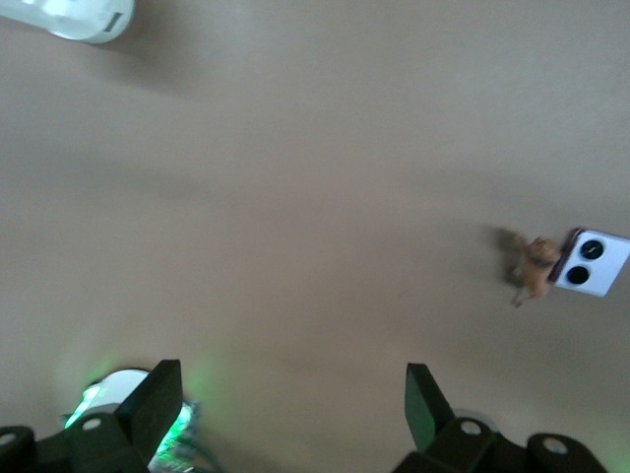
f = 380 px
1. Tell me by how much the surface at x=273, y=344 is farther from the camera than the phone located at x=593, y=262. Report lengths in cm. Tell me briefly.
Something like 11.2 cm.
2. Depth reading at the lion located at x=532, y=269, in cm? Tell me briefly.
Maybe 48.6 cm.
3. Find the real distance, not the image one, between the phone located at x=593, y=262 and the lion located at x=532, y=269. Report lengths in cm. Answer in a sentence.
I'd say 9.9 cm.
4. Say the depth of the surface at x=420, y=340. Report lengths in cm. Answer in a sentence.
That's 59.6 cm.
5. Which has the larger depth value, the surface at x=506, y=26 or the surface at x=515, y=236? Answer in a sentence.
The surface at x=515, y=236 lies farther out.
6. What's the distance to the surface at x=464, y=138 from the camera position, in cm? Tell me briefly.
Depth: 48.5 cm.
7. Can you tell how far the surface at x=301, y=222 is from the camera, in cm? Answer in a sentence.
I'd estimate 54.2 cm.
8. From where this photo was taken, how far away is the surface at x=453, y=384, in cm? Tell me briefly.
Depth: 62.1 cm.
